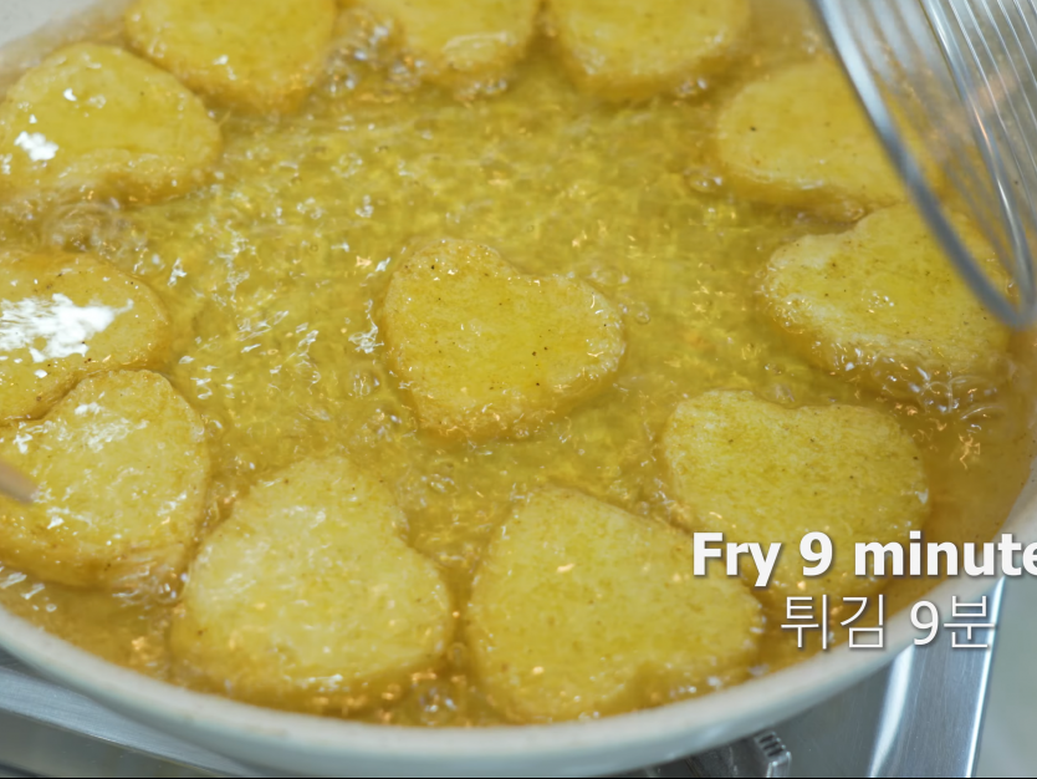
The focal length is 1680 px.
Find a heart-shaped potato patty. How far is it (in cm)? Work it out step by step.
Position in the image: (599, 612)
Opposite edges: (471, 600), (760, 627)
Size in pixels = sqrt((760 - 471)**2 + (627 - 600)**2) = 290 px
Real size ~ 6.0 cm
Distance = focal length * real size / size in pixels = 1680 * 6.0 / 290 = 34.8 cm
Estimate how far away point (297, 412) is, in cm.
39.2
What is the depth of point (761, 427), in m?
0.379
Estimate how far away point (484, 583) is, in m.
0.360
